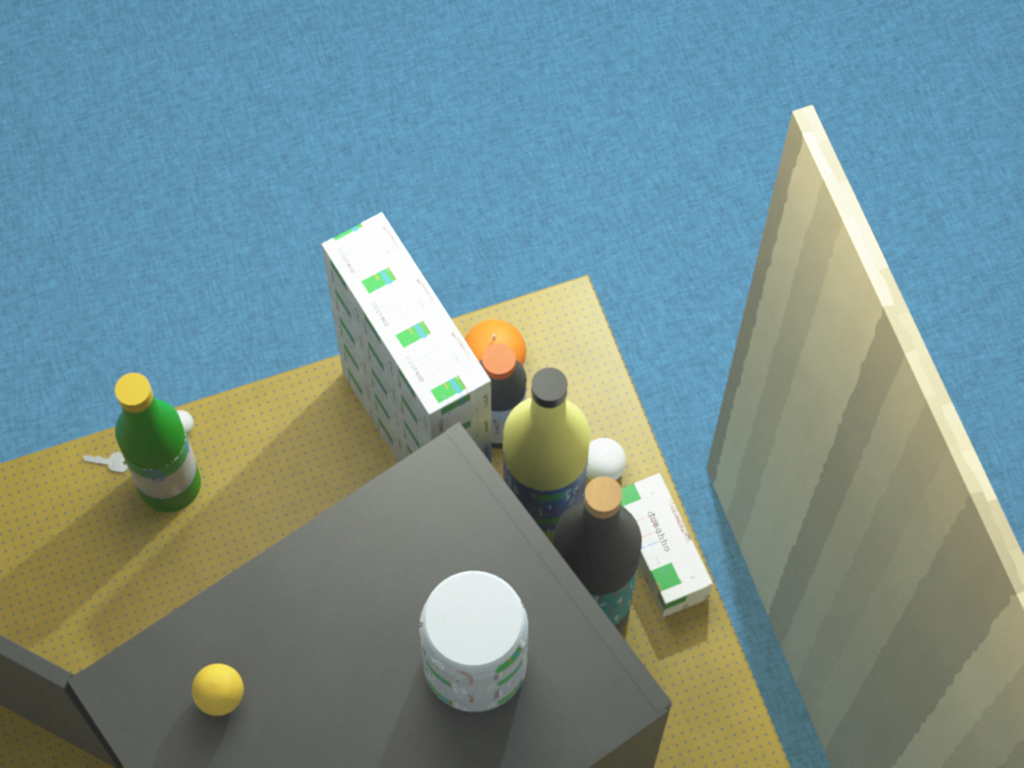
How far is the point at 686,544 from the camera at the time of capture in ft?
6.690

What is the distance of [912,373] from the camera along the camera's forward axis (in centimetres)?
195.4

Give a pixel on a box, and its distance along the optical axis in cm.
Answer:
(402, 343), 185.8 cm

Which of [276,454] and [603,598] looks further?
[276,454]

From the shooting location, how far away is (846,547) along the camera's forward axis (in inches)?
92.69

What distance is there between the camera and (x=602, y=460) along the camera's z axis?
2073 millimetres

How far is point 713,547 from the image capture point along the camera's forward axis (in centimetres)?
286.5

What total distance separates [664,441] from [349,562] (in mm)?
1190

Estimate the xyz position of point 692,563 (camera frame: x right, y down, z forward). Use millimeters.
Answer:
(166, 165, 2032)

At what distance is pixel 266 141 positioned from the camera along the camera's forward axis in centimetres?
309.5

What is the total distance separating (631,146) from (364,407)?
42.02 inches

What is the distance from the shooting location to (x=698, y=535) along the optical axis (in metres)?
2.871

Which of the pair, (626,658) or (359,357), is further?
(359,357)

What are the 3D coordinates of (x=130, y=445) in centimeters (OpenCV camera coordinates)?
(-33.7, 5.4, 195.8)

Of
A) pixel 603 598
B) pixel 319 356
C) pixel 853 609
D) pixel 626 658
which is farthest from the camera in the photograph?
pixel 319 356

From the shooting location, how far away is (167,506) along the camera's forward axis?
2.079 meters

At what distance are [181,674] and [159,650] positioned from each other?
0.027m

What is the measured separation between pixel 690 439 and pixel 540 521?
0.927 m
